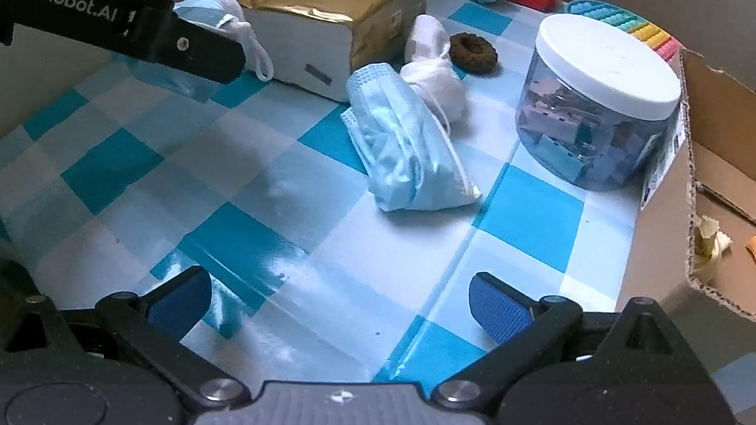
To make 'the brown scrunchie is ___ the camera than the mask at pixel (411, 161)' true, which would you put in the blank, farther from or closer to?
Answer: farther from
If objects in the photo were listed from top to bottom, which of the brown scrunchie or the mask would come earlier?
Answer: the brown scrunchie
